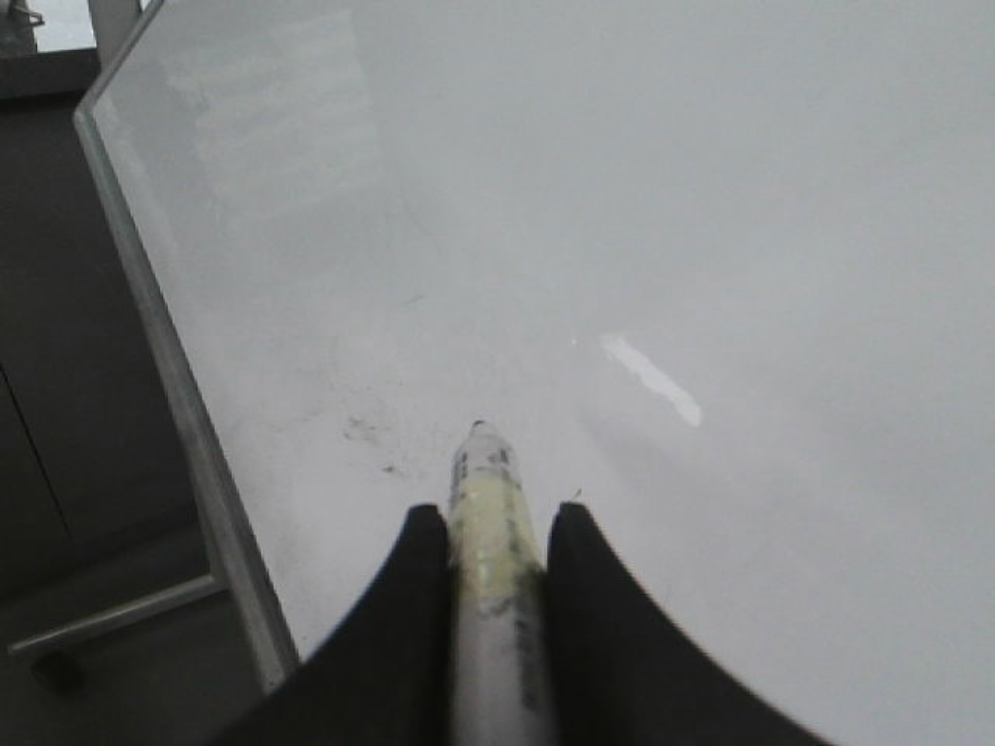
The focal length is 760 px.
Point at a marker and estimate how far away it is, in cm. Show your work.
Location: (495, 575)
Edges: (455, 584), (539, 583)
Span in the image = √((539 - 455)² + (584 - 583)²) = 84 px
Real span ≈ 1.0 cm
Depth = focal length · real span / span in the image = 760 · 1.0 / 84 = 9.0 cm
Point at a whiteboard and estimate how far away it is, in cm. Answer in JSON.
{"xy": [622, 233], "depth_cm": 26.3}
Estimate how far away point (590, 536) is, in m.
0.101
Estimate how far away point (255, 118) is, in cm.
44.7
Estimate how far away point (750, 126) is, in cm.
24.0
